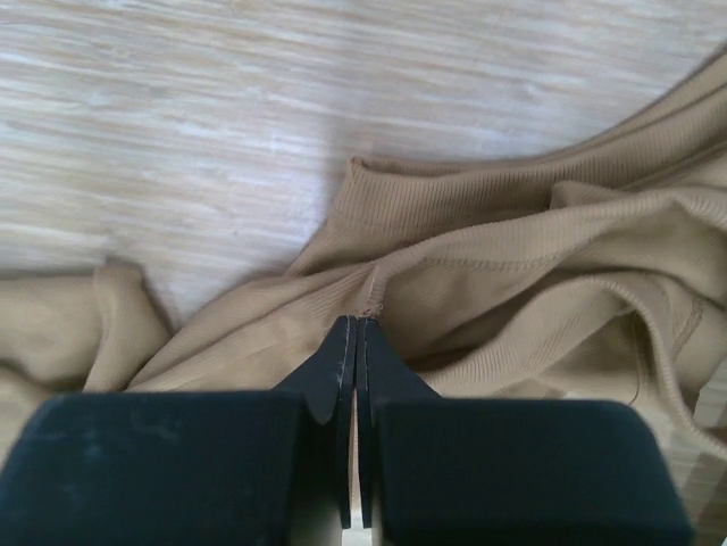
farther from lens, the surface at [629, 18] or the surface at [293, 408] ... surface at [629, 18]
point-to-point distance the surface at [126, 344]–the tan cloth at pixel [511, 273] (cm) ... 16
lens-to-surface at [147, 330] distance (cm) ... 20
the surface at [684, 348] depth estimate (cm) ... 17
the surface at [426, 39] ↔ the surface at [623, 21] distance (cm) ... 7
